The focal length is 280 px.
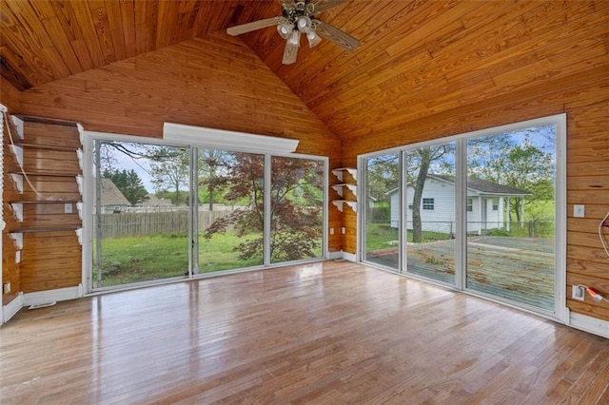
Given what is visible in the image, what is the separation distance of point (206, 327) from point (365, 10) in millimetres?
3709

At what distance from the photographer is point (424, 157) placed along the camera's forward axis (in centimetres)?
432

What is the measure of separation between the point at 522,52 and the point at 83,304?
17.9 ft

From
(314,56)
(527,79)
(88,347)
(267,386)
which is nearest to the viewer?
(267,386)

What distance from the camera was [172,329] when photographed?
2.69m

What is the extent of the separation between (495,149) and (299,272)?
3326mm

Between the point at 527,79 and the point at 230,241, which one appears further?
the point at 230,241

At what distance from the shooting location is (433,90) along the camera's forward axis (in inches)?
142

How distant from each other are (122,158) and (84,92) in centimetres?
88

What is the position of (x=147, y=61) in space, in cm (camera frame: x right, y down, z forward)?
(-217, -196, 387)

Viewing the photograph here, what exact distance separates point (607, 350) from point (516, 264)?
1.10 meters

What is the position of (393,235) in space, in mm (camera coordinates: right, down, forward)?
(1544, 570, 4848)

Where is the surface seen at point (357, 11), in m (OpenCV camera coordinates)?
(0.59, -2.13, 3.12)

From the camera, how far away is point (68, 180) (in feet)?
11.3

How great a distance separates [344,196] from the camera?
579 cm

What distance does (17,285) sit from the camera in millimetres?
3141

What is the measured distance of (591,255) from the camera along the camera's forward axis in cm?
267

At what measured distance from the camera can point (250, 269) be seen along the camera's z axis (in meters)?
4.77

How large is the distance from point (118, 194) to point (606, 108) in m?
5.47

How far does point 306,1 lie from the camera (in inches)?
84.8

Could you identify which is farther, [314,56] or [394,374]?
[314,56]

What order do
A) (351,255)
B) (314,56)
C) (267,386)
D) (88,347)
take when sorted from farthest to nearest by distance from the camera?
(351,255)
(314,56)
(88,347)
(267,386)

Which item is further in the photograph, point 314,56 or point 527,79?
point 314,56
